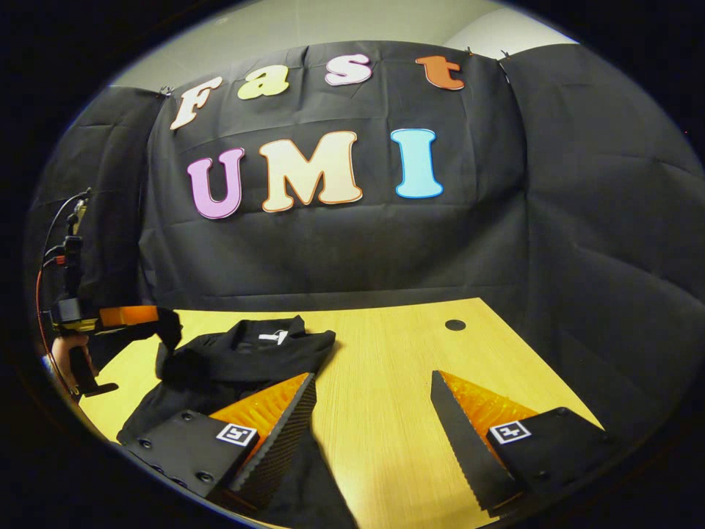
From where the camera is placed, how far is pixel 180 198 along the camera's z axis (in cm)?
83.6

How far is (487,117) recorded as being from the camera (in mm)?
681

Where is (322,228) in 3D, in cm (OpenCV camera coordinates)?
(-10.6, -14.9, 85.1)

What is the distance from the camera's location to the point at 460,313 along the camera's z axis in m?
0.59

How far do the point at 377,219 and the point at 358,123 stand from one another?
1.405 ft

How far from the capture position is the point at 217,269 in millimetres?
909

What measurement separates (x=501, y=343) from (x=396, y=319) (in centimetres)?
27.1

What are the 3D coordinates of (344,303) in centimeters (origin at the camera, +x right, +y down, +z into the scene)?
(-3.2, 16.5, 91.8)

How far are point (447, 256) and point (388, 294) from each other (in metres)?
0.28

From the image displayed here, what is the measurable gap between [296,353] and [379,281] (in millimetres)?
496

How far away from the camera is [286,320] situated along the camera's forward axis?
23.19 inches

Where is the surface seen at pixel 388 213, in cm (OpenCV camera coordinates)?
(12.4, -20.4, 82.1)

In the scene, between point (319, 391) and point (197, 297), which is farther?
point (197, 297)

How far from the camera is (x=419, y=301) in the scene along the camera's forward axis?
0.90 m

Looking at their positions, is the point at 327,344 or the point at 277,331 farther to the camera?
the point at 277,331

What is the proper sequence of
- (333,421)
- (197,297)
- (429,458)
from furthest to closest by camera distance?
(197,297)
(333,421)
(429,458)

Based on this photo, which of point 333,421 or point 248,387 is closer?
point 333,421

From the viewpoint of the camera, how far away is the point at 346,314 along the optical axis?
65.2cm

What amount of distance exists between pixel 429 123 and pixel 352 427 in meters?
1.02

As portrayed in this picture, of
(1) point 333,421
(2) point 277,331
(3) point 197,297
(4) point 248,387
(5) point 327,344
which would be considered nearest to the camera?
(1) point 333,421

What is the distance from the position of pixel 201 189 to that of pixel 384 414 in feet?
3.50

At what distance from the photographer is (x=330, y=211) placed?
83.5cm

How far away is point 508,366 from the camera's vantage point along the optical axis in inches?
13.90
